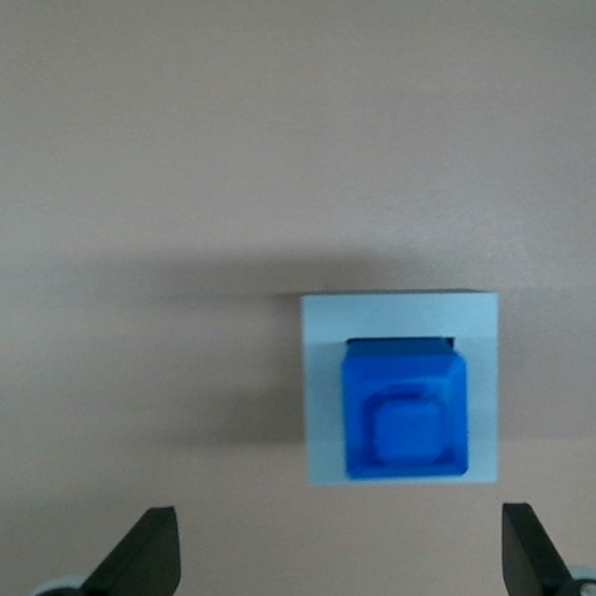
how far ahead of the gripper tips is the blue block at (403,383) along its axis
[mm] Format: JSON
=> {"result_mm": 49}
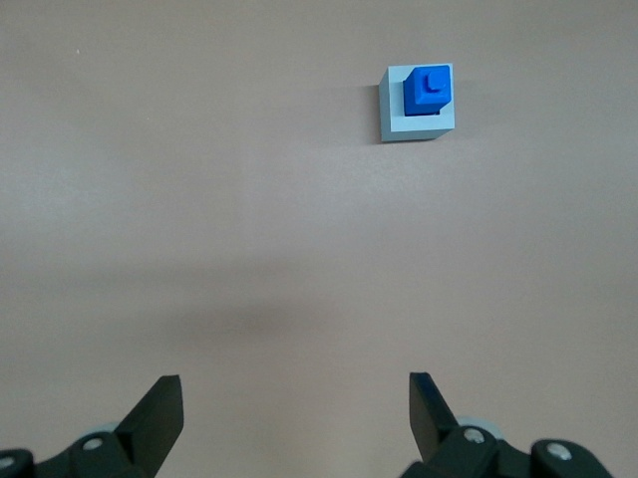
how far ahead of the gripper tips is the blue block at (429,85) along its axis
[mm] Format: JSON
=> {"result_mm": 351}
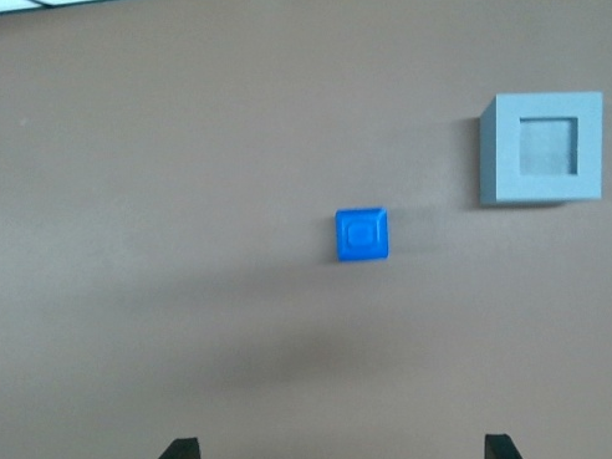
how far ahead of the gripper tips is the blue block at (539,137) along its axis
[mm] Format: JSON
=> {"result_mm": 281}
